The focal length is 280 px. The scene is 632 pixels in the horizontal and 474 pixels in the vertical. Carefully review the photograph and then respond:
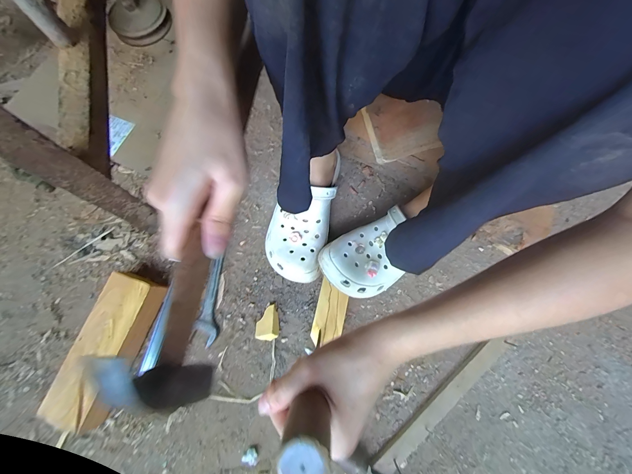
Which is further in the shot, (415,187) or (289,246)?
(415,187)

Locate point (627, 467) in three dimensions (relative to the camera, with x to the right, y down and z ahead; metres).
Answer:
(0.440, 0.326, 0.388)

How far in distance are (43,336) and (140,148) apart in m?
0.35

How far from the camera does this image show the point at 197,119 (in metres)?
0.19

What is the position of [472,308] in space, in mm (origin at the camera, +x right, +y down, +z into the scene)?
(116, 53, 205)

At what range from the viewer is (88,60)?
360 mm

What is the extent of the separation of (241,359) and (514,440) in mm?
420

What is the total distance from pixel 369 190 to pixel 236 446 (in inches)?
18.18

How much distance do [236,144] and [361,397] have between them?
0.21 metres

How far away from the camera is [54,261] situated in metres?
0.46

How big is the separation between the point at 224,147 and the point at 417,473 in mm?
498

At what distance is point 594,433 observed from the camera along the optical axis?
1.311 feet

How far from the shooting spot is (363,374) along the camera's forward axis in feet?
0.70

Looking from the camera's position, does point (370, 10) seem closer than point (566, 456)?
Yes

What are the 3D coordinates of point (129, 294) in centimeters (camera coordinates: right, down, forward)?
(-27.9, 8.5, 41.1)

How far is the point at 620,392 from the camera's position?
0.41 metres

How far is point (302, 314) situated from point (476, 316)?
294mm

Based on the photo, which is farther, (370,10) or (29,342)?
(29,342)

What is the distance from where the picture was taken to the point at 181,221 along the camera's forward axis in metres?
0.19

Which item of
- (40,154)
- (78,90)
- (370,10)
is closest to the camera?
(370,10)

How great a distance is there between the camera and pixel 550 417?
407 mm

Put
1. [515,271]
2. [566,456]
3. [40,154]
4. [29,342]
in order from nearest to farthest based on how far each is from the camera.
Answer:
[515,271] → [40,154] → [566,456] → [29,342]

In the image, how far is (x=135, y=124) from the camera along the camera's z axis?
0.52 meters
